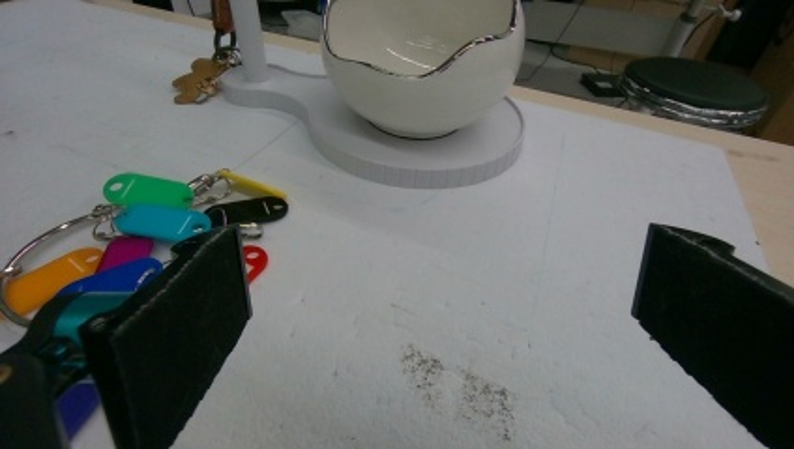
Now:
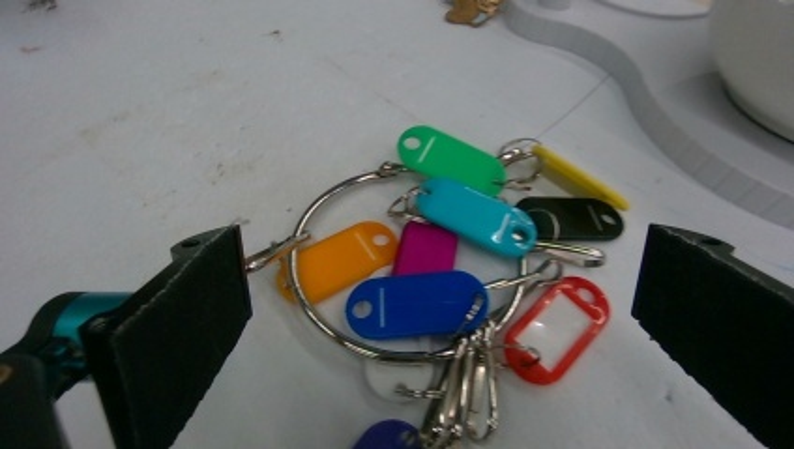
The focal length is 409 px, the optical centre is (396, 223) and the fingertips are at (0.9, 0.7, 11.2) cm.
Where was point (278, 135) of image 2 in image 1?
[1, 207]
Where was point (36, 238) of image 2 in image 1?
out of view
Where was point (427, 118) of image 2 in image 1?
[145, 171]
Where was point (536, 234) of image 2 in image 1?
[210, 225]
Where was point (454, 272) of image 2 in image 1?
[139, 260]
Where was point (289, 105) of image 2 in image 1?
[17, 184]
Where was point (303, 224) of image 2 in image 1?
[14, 262]
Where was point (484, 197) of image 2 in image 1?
[171, 209]
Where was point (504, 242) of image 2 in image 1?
[184, 233]
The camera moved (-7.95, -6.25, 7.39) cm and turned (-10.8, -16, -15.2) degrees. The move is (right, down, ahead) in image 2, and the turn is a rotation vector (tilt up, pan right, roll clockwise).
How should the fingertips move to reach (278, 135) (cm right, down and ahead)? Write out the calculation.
Same point in image 1: (1, 207)
Lens distortion: small
Without the rotation = (1, 207) rotated by (10.8, 16, 15.2) degrees = (190, 64)
Shift in x = 190 - 278 = -88 px
Pixels from centre = 190 - 396 = -206 px
Depth = (focal length × move right - pixels from centre × move ahead) / shift = (409 × (-7.95) - (-206) × 7.39) / (-88) = (-3251.55 - (-1522.34)) / (-88) = -1729.21 / (-88) = 19.7 cm
Right of the camera = (x - centre x) × depth / focal length = (278 - 396) × 19.7 / 409 = -5.7 cm
Down from the camera = (y - centre y) × depth / focal length = (135 - 223) × 19.7 / 409 = -4.2 cm
Offset = (right, down, depth) - fingertips = (-5.7, -4.2, 19.7) - (0.9, 0.7, 11.2) = (-6.6, -4.9, 8.5) cm
Is that point where the fingertips would close? no
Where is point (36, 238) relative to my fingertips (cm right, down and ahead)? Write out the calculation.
Same point in image 1: out of view, so can't triangulate
Depth by eye ≈ 15.8 cm
Right of the camera ≈ -14.1 cm
Down from the camera ≈ 0.6 cm
Offset = (right, down, depth) - fingertips = (-14.1, 0.6, 15.8) - (0.9, 0.7, 11.2) = (-15.0, -0.1, 4.6) cm
Is that point where the fingertips would close? no
